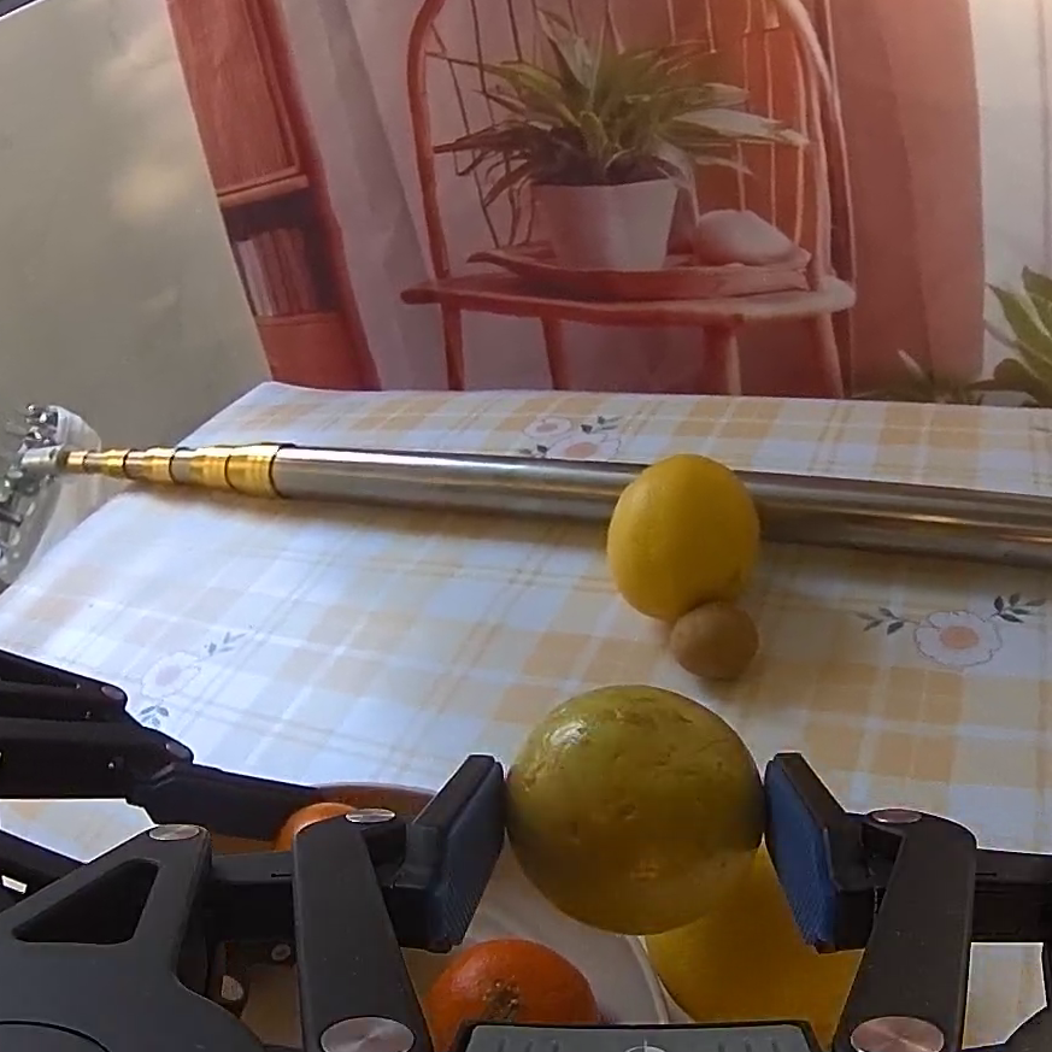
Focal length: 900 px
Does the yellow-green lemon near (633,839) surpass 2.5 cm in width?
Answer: yep
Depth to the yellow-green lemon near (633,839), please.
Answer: about 12.8 cm
